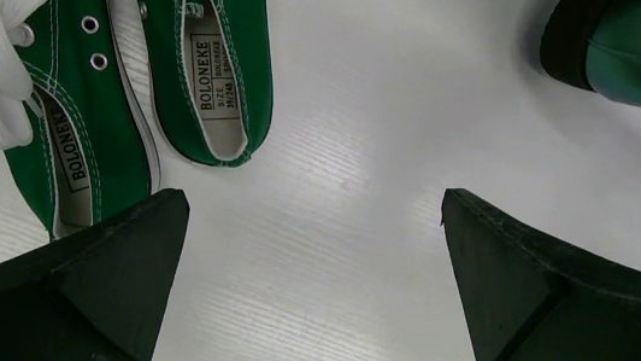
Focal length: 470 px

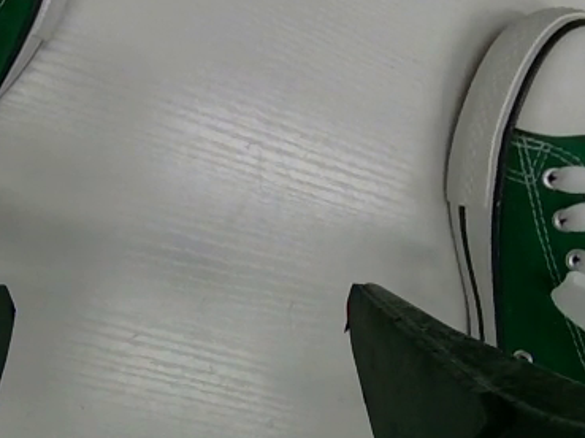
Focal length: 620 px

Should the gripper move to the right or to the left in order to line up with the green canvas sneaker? Right
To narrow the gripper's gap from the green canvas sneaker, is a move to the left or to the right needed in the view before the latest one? Left
